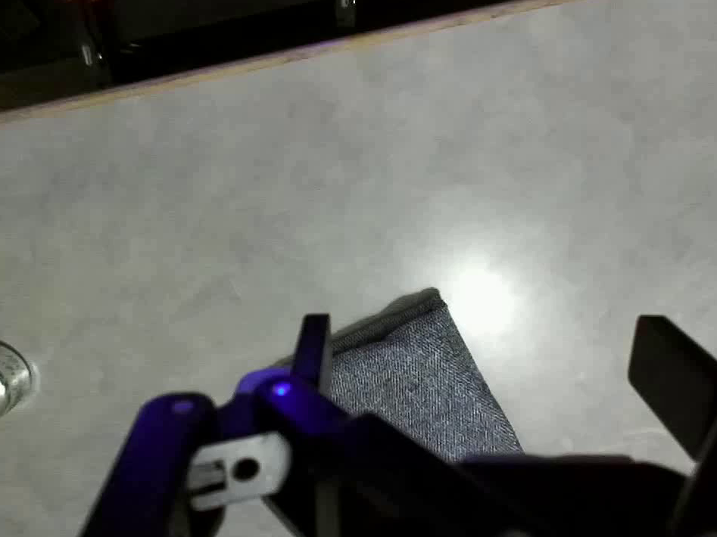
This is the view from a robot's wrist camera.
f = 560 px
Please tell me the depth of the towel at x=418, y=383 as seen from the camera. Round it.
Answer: roughly 59 centimetres
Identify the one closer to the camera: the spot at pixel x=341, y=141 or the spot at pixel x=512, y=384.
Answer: the spot at pixel x=341, y=141
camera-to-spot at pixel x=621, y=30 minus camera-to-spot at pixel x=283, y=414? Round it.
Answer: roughly 41 centimetres
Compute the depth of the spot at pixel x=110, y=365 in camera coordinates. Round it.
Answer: roughly 62 centimetres
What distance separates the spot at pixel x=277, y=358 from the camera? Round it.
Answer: roughly 62 centimetres
